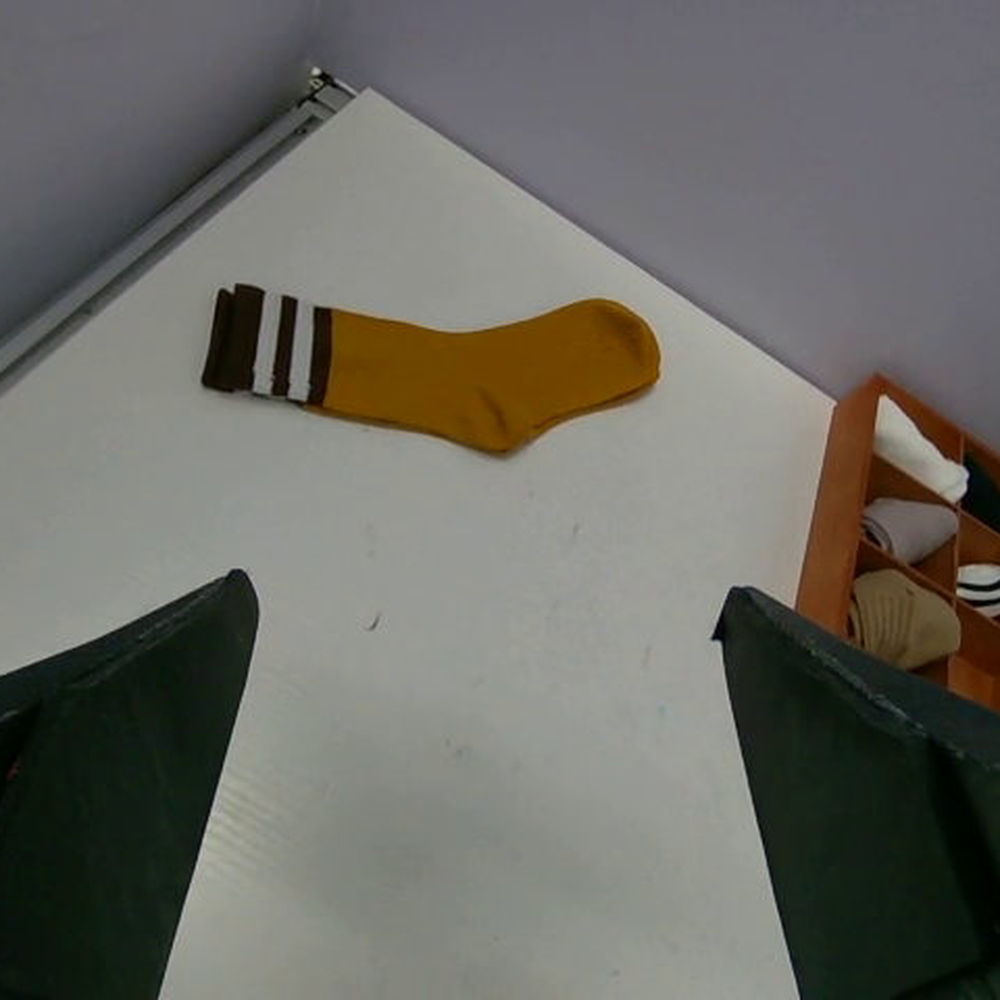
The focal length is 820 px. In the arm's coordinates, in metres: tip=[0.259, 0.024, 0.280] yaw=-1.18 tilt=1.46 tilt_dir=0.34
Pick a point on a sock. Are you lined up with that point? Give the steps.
Sock: pixel (484, 390)
Going straight down, the gripper lands at: (254, 844)
Offset right in the image ≈ 0.091 m
Offset up in the image ≈ 0.281 m
Image right, in the arm's axes = (cos(yaw), sin(yaw)) = (cos(-1.18), sin(-1.18)) = (0.381, -0.925)
Image up, in the arm's axes = (-sin(yaw), cos(yaw)) = (0.925, 0.381)
Move = offset right · image right + offset up · image up = 0.091 · (0.381, -0.925) + 0.281 · (0.925, 0.381) = (0.295, 0.023) m
New position = tip + move = (0.259, 0.024) + (0.295, 0.023) = (0.554, 0.047) m
Distance to move = √(0.295² + 0.023²) = 0.296 m
Lined up (within 0.02 m)? 0.296 ≥ 0.02, so no
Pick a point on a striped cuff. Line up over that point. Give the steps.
Striped cuff: pixel (269, 348)
Going straight down, the gripper lands at: (254, 844)
Offset right in the image ≈ -0.042 m
Offset up in the image ≈ 0.265 m
Image right, in the arm's axes = (cos(yaw), sin(yaw)) = (cos(-1.18), sin(-1.18)) = (0.381, -0.925)
Image up, in the arm's axes = (-sin(yaw), cos(yaw)) = (0.925, 0.381)
Move = offset right · image right + offset up · image up = -0.042 · (0.381, -0.925) + 0.265 · (0.925, 0.381) = (0.229, 0.140) m
New position = tip + move = (0.259, 0.024) + (0.229, 0.140) = (0.488, 0.164) m
Distance to move = √(0.229² + 0.140²) = 0.268 m
Lined up before the move (within 0.02 m)? 0.268 ≥ 0.02, so no
